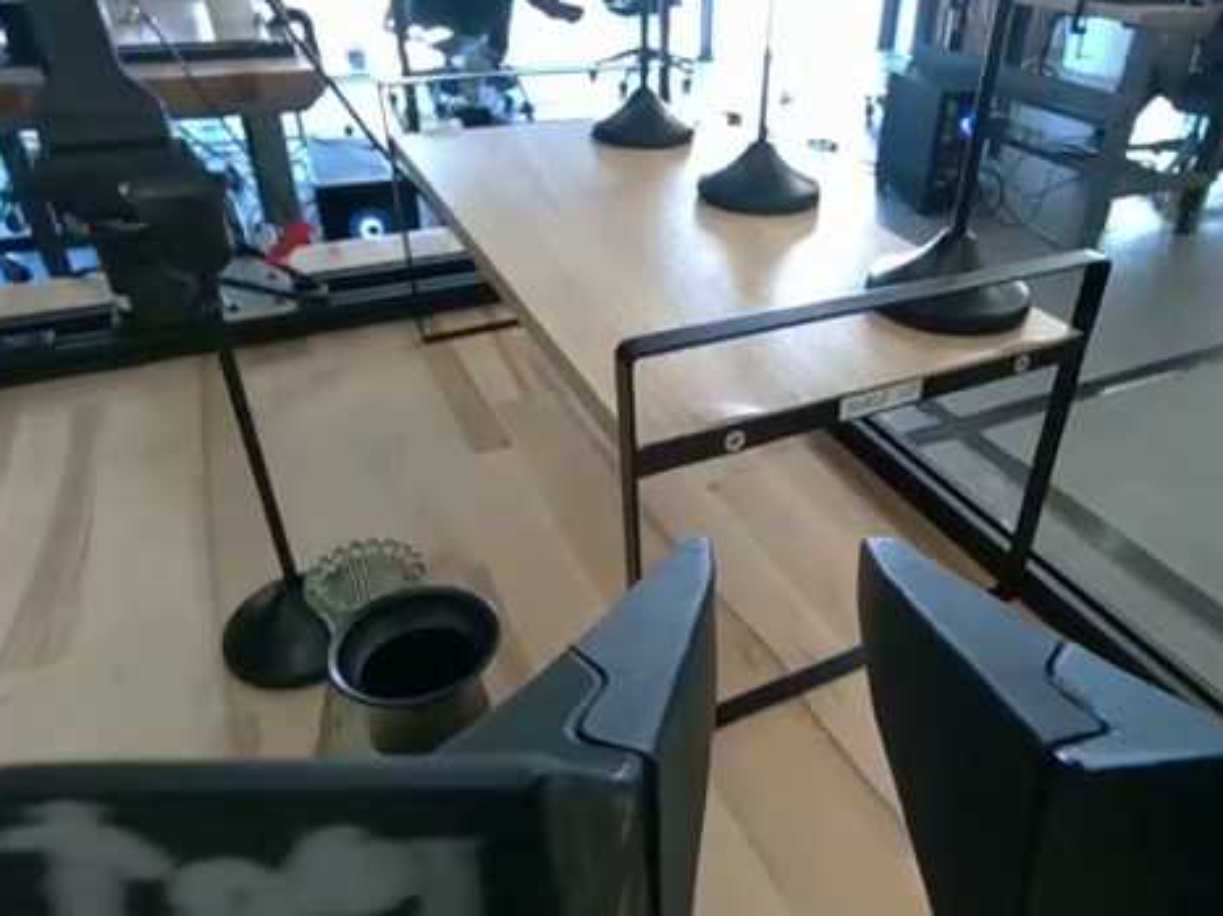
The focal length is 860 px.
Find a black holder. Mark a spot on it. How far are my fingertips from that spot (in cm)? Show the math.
Where the fingertips would meet: pixel (805, 583), depth ≈ 10.9 cm
Black holder: pixel (759, 185), depth ≈ 45.4 cm
Forward = object depth - fingertip depth = 45.4 - 10.9 = 34.5 cm
Right of the fingertips ≈ 0.9 cm
Down from the fingertips ≈ -15.3 cm
Straight-line distance = sqrt(forward^2 + right^2 + down^2) = sqrt(34.5^2 + 0.9^2 + (-15.3)^2) = 37.8 cm
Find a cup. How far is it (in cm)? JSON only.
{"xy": [415, 644], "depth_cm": 17.6}
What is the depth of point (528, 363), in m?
0.61
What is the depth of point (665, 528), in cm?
46.1
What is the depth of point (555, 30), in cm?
361.2
